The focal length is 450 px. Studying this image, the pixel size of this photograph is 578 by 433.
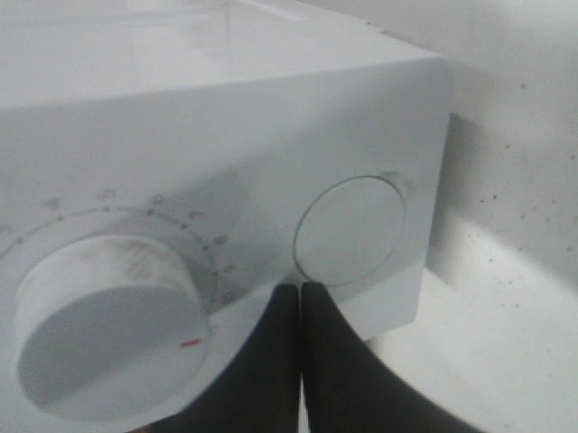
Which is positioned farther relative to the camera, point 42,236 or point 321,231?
point 321,231

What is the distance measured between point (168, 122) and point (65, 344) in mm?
45

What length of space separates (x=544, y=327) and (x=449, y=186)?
5.0 cm

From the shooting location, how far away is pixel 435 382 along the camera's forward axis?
18.0cm

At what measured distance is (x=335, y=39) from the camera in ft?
0.420

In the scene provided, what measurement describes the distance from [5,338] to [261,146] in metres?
0.066

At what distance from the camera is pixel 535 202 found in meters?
0.123

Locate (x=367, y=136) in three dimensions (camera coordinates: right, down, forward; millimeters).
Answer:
(19, -16, 111)

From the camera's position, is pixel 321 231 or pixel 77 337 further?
pixel 321 231

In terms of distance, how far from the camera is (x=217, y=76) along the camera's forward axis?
94 millimetres

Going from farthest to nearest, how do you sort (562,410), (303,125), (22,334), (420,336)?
1. (420,336)
2. (562,410)
3. (303,125)
4. (22,334)

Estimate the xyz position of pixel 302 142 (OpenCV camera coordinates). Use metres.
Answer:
(0.003, -0.013, 0.103)

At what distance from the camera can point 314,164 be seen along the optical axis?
0.107m

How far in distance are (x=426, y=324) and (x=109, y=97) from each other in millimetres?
146

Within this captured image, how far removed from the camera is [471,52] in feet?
0.434

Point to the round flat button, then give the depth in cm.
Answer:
(353,229), 12.2 cm

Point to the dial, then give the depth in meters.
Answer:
(109,328), 0.084 meters

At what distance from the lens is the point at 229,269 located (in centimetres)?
11.0

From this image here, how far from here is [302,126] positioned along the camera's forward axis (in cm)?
10.2
